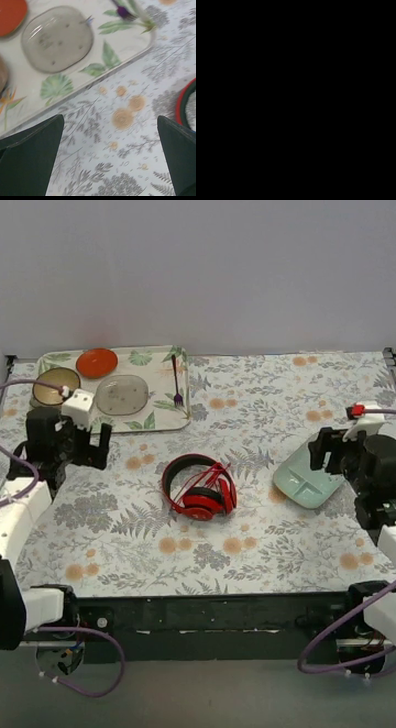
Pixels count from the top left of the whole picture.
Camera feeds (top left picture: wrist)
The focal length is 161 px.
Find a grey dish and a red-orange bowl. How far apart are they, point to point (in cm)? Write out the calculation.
Grey dish: at (58, 38), depth ≈ 34.3 cm
Red-orange bowl: at (2, 13), depth ≈ 35.8 cm
Difference in the image plane ≈ 14.6 cm
Depth difference = 35.8 - 34.3 = 1.5 cm
Distance = sqrt(difference in the image plane^2 + depth difference^2) = sqrt(14.6^2 + 1.5^2) = 14.7 cm
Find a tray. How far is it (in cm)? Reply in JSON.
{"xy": [107, 45], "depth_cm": 33.4}
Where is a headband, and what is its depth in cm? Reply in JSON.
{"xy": [188, 94], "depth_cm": 26.9}
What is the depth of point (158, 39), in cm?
33.4
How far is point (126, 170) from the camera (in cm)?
28.7
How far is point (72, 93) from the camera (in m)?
0.33
